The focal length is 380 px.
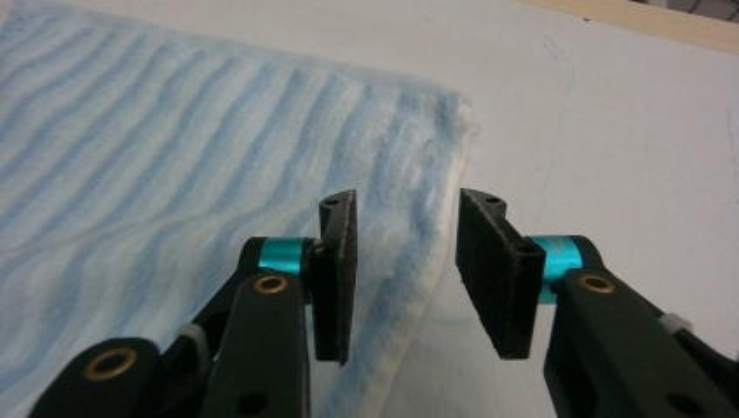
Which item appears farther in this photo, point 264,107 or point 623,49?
point 623,49

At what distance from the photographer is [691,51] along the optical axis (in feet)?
0.659

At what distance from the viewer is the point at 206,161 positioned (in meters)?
0.158

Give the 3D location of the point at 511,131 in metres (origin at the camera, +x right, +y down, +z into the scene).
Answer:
(0.064, -0.034, 0.169)

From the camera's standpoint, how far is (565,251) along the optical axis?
75 mm

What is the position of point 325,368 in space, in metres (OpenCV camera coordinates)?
(-0.013, 0.049, 0.115)

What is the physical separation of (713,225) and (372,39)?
0.571 feet

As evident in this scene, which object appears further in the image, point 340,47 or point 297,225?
point 340,47

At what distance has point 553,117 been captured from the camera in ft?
0.569

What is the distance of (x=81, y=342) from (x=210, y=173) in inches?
2.84

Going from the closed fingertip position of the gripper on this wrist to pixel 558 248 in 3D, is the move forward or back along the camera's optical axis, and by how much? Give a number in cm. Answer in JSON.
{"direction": "back", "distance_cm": 3.7}

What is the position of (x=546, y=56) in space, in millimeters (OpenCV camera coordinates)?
(93, -80, 198)

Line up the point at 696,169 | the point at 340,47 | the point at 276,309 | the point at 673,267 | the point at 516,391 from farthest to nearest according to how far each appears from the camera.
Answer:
the point at 340,47 → the point at 696,169 → the point at 673,267 → the point at 516,391 → the point at 276,309

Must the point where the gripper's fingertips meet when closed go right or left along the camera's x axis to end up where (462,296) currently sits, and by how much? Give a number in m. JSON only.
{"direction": "right", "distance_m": 0.023}

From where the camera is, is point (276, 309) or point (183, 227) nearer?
point (276, 309)

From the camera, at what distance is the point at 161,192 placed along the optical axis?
5.89 inches

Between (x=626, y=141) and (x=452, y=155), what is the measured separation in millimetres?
79

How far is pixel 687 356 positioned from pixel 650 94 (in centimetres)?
17.8

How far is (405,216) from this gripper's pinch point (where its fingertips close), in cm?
3.3

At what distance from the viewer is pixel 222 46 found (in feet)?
0.660

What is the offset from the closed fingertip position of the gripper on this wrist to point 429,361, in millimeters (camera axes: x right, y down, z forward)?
(10, 41, 4)

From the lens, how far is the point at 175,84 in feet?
0.606

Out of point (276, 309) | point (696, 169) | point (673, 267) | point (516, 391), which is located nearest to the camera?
point (276, 309)

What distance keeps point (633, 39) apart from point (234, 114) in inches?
8.48

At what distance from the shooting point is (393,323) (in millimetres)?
123

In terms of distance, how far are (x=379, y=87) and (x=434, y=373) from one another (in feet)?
0.426

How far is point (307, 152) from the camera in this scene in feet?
0.529
